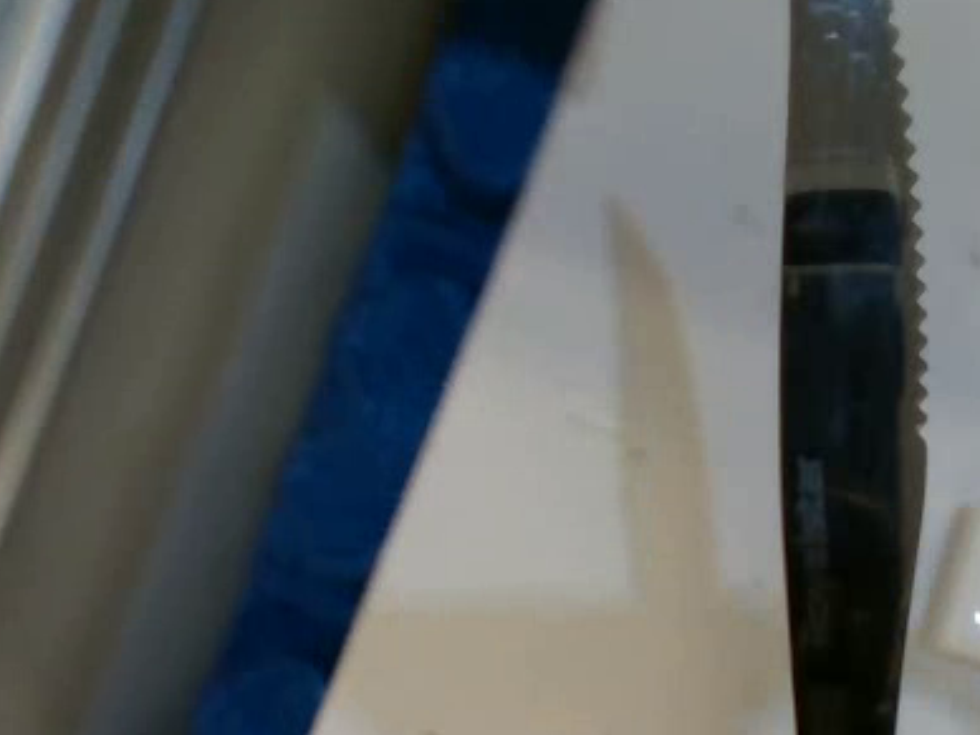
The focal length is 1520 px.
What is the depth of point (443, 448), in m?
0.336
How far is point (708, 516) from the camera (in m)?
0.322
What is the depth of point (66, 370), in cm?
43.7
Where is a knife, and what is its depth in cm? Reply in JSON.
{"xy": [849, 286], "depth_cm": 16.3}
